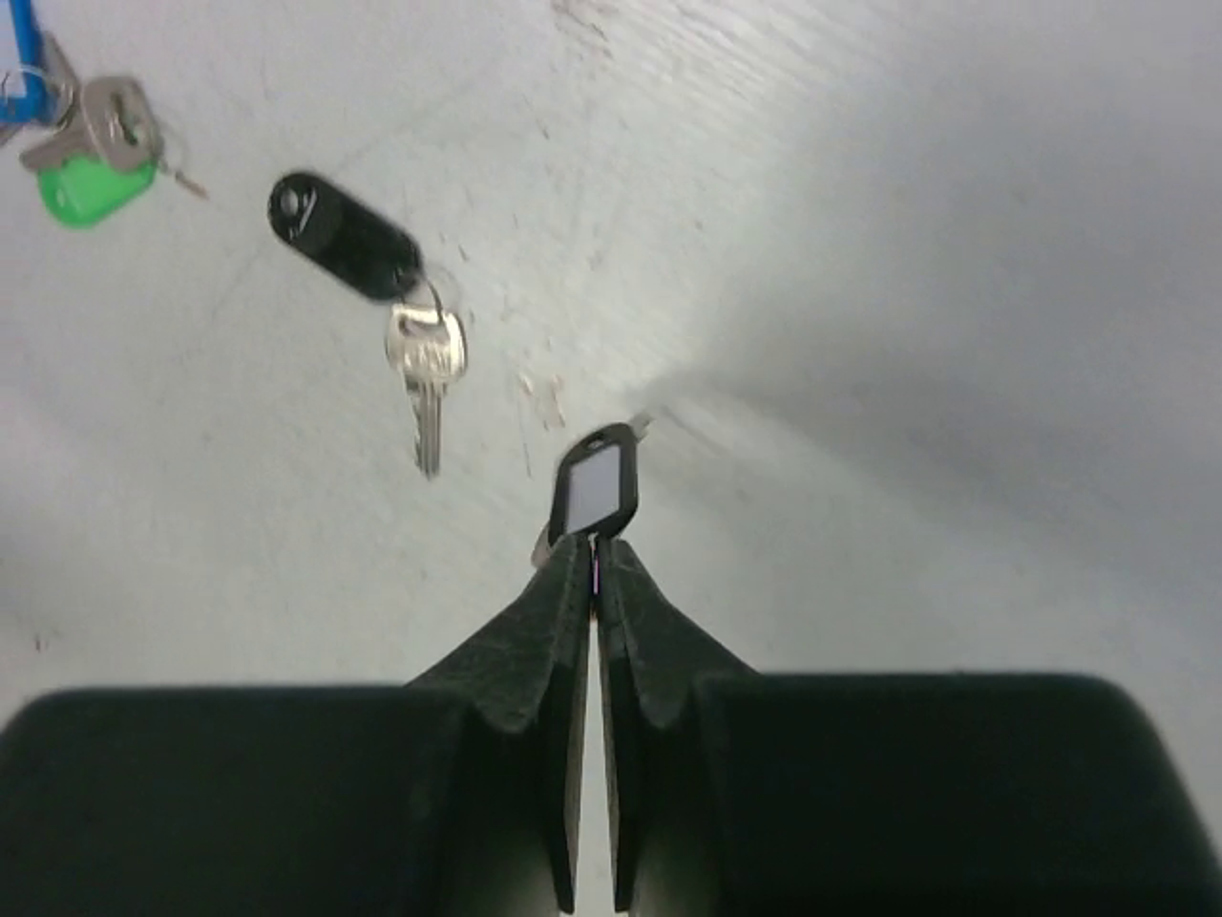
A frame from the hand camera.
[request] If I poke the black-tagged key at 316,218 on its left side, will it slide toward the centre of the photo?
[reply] yes
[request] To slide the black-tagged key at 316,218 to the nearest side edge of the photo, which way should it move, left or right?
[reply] left
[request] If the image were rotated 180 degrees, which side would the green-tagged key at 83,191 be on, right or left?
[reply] right
